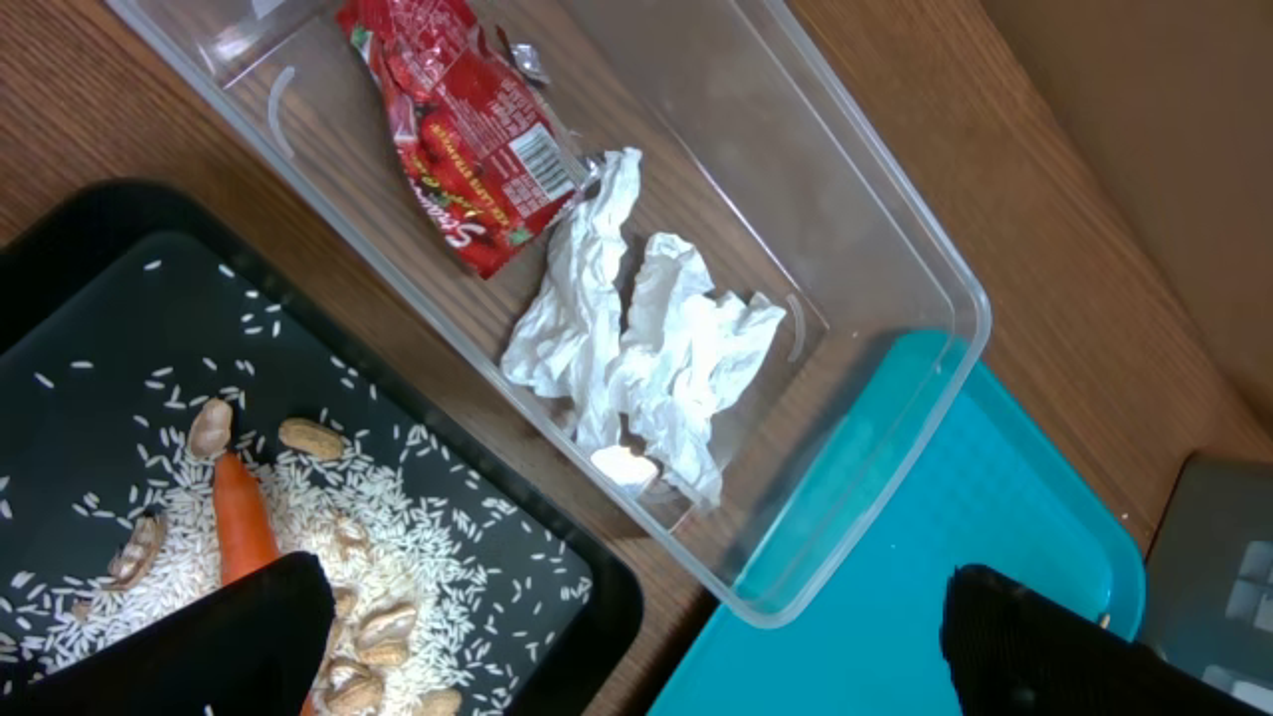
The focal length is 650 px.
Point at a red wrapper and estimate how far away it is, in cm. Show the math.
Position in the image: (480, 152)
Endpoints: (398, 148), (526, 88)
Span in pixels = √((526 − 398)² + (148 − 88)²) = 141 px
Actual span ≈ 6.1 cm
Depth = focal length × actual span ÷ span in pixels = 650 × 6.1 ÷ 141 = 28.1 cm
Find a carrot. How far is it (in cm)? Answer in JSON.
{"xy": [245, 536], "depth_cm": 24.4}
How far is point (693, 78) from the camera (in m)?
0.308
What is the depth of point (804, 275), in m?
0.368
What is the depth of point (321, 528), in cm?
27.0
